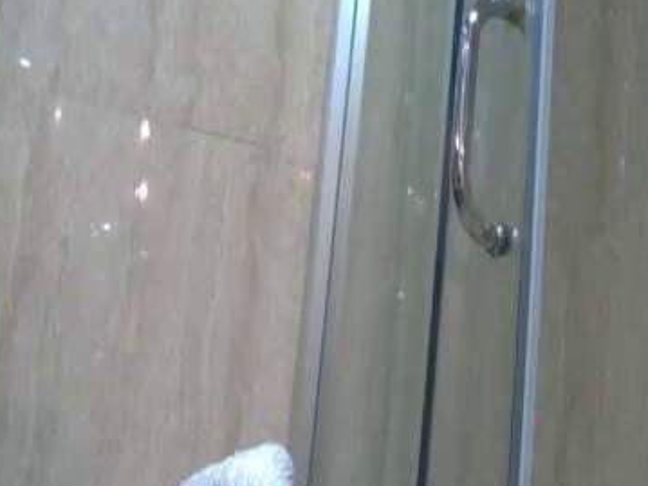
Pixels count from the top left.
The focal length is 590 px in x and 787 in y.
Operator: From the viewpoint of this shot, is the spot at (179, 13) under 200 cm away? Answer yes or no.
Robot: Yes
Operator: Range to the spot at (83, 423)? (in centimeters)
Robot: 70.5
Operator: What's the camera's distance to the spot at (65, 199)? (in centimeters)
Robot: 75.1
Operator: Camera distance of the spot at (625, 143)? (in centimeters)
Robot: 102.3
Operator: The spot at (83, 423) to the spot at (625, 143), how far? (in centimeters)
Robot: 89.0
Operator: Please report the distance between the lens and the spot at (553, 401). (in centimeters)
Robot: 88.4
